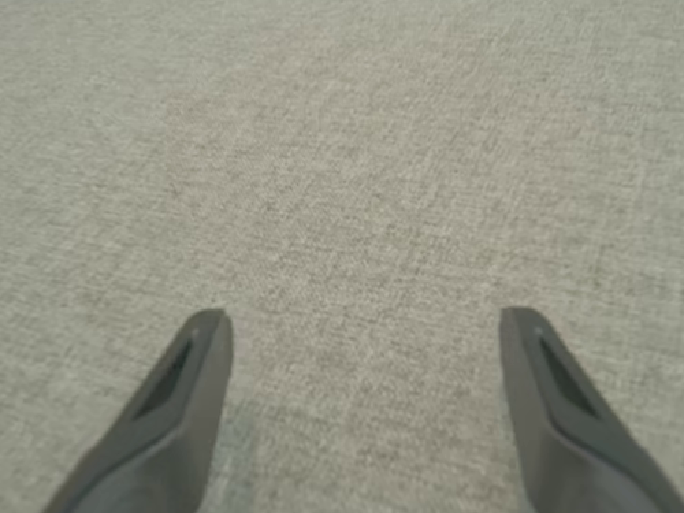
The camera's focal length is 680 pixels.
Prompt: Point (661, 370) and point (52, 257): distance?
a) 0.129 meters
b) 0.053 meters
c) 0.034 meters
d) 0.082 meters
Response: a

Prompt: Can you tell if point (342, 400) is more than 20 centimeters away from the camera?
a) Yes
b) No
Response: b

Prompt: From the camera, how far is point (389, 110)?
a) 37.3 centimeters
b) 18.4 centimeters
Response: b

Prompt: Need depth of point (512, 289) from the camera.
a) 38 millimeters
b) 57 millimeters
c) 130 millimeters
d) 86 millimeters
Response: c

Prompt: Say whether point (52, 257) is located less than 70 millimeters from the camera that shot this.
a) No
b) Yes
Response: a

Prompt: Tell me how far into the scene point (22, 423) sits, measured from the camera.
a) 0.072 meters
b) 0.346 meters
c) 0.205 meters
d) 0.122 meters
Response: d

